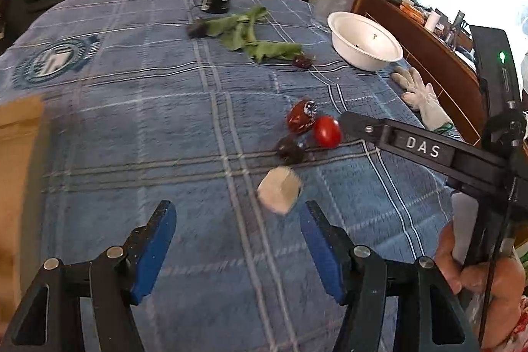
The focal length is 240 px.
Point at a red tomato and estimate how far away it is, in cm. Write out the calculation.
Pixel: (327, 134)
Endpoints: (322, 116), (331, 148)
Apparent size = sqrt((331 - 322)^2 + (148 - 116)^2) = 33 px
True size: about 3.2 cm
Distance from the camera = focal length * true size / apparent size = 240 * 3.2 / 33 = 23.3 cm
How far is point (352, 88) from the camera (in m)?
0.289
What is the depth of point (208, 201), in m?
0.173
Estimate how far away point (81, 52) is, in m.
0.274
